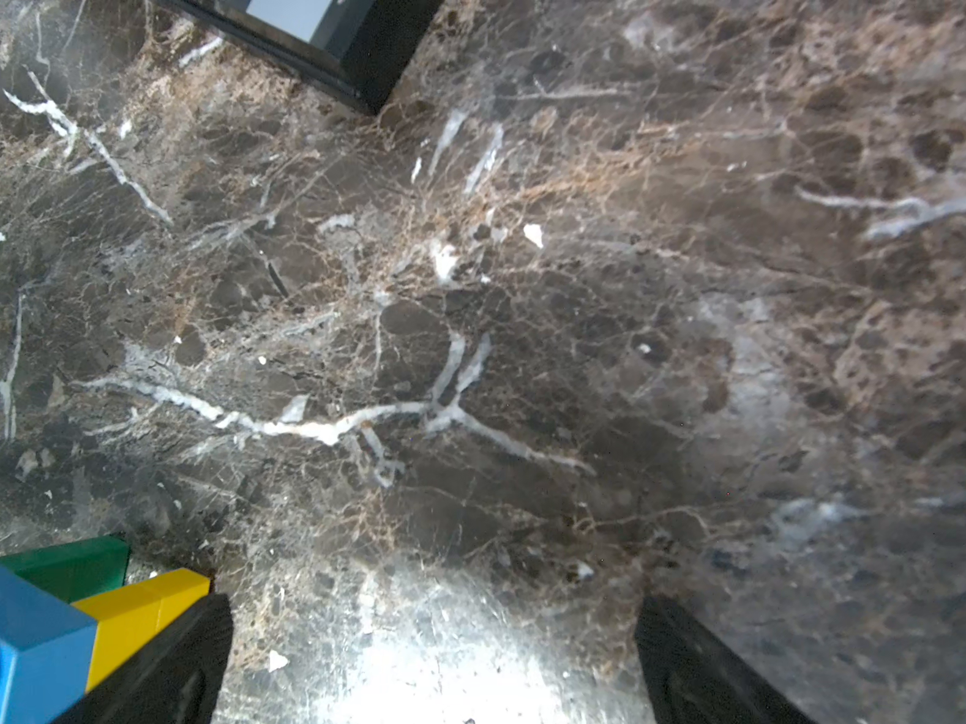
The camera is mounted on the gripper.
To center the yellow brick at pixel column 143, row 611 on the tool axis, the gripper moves 0.096 m to the left and 0.038 m down.
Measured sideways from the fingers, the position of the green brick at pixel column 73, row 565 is 0.137 m to the left.
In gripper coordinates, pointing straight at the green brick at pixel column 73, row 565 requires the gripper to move down.
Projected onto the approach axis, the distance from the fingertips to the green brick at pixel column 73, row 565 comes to 0.047 m.
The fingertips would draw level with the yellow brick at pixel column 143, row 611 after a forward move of 0.027 m.
